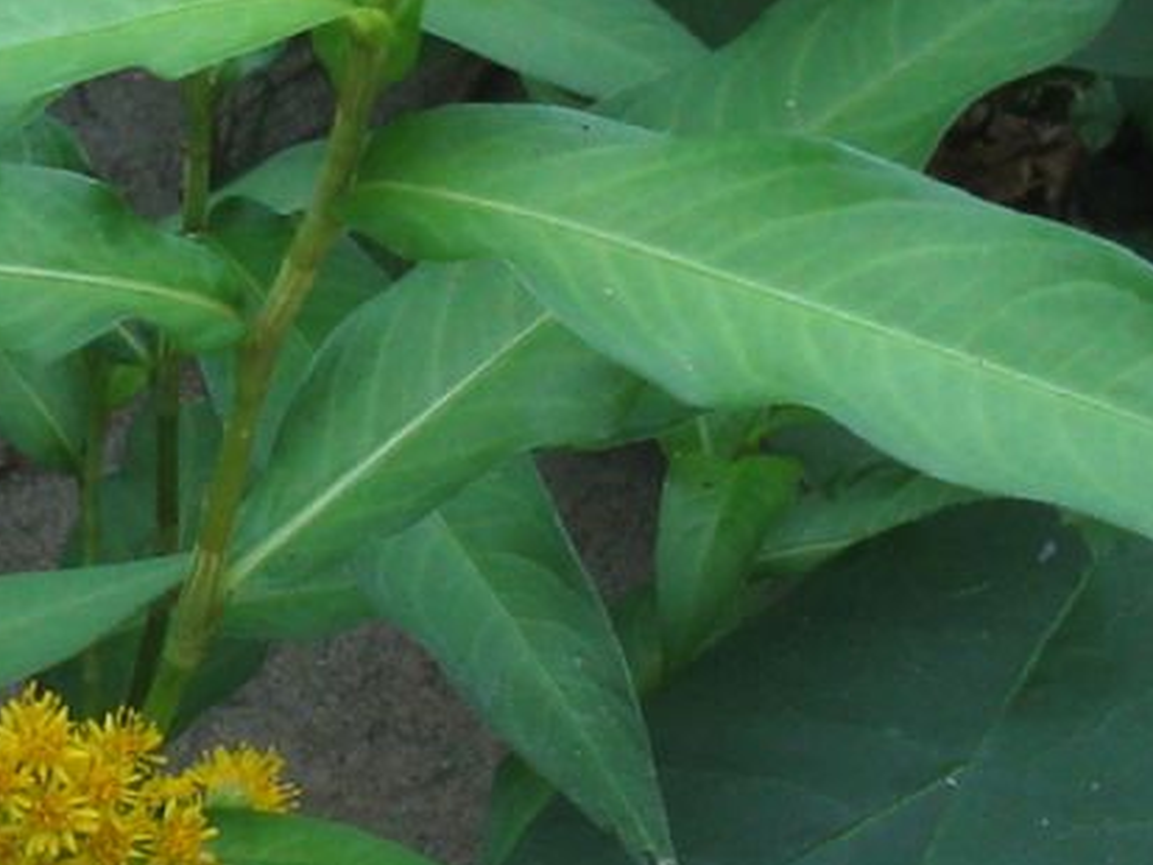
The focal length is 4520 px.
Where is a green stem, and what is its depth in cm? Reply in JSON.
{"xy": [261, 372], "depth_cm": 40.7}
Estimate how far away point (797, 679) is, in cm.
47.3
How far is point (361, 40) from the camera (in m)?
0.388
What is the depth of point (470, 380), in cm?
41.9
